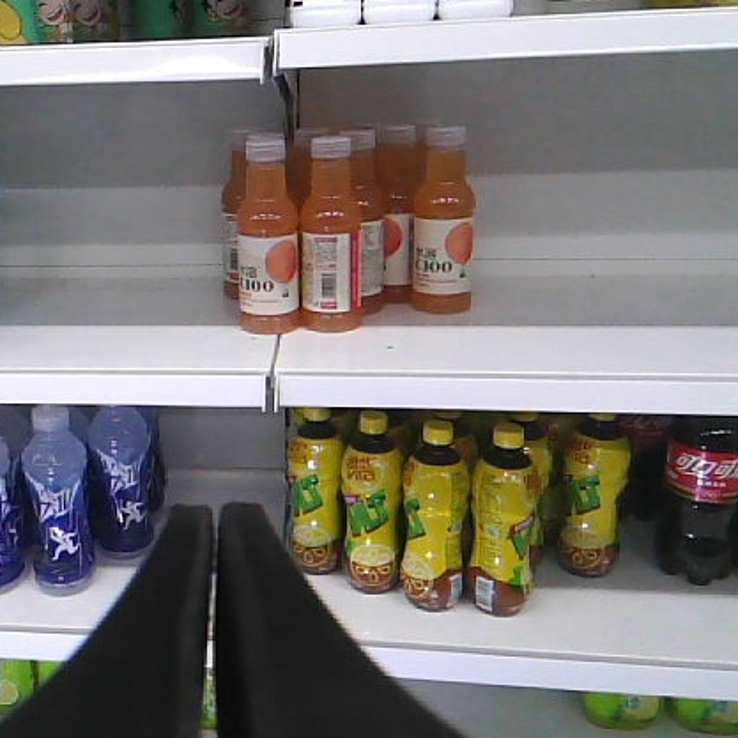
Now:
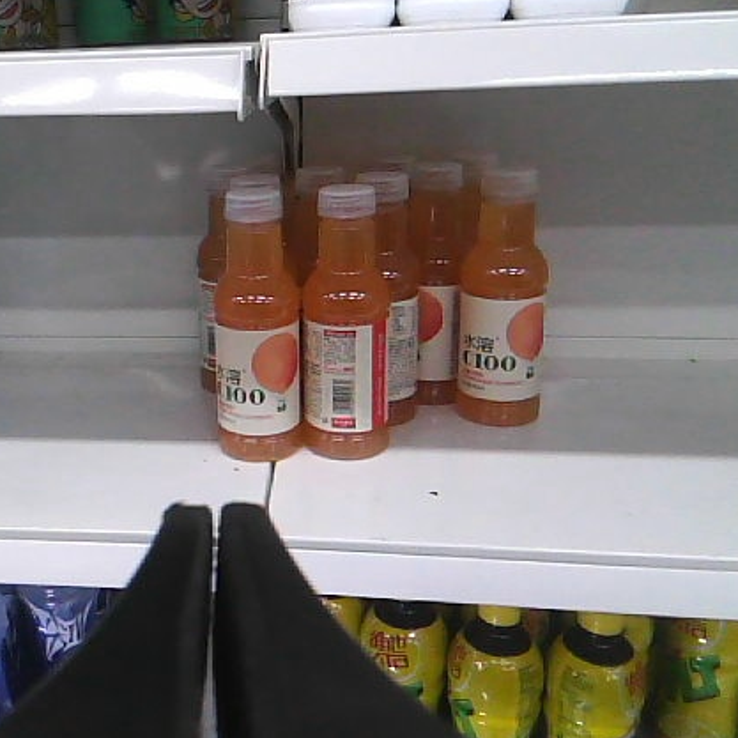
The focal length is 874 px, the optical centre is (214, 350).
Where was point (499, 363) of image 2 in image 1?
[440, 267]
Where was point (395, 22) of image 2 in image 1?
[361, 21]
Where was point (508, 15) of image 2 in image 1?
[436, 17]
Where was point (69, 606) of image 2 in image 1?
[128, 454]
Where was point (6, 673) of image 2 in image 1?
[84, 500]
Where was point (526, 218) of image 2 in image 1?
[459, 161]
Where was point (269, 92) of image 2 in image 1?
[279, 67]
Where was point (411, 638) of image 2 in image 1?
[377, 461]
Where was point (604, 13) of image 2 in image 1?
[498, 16]
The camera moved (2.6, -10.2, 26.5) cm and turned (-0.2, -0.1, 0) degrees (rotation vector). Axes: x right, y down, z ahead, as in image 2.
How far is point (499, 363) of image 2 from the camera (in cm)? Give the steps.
Match in image 1: (440, 267)
Lens distortion: small
With the camera's turn undone = (440, 267) rotated by (0.2, 0.1, 0) degrees = (442, 264)
Parallax in y = 264 - 363 = -99 px
Pixels from centre = 264 - 350 = -86 px
Depth = (focal length × move down - pixels from centre × move ahead) / parallax = (874 × (-10.2) - (-86) × 26.5) / (-99) = (-8914.8 - (-2279)) / (-99) = -6635.8 / (-99) = 67.0 cm
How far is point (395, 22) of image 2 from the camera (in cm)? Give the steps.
Match in image 1: (361, 21)
Lens distortion: small
With the camera's turn undone = (361, 21) rotated by (0.2, 0.1, 0) degrees = (363, 17)
Parallax in x = 363 - 395 = -32 px
Pixels from centre = 363 - 214 = 149 px
Depth = (focal length × move right - pixels from centre × move ahead) / parallax = (874 × 2.6 - 149 × 26.5) / (-32) = (2272.4 - 3948.5) / (-32) = -1676.1 / (-32) = 52.4 cm
